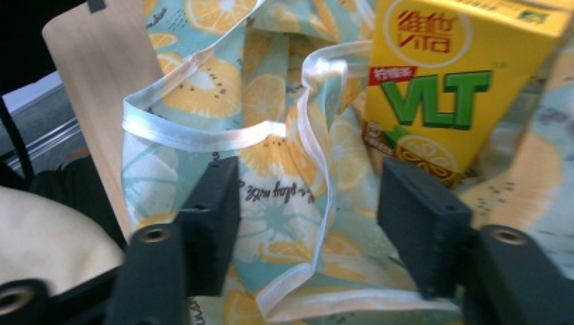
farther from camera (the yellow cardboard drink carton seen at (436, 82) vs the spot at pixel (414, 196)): yellow cardboard drink carton seen at (436, 82)
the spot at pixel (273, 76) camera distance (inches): 8.9
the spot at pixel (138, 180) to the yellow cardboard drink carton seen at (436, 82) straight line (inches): 5.8
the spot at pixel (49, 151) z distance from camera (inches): 46.7
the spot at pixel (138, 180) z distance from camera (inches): 5.9
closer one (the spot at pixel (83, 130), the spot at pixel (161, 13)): spot at pixel (161, 13)
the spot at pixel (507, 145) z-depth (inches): 6.9
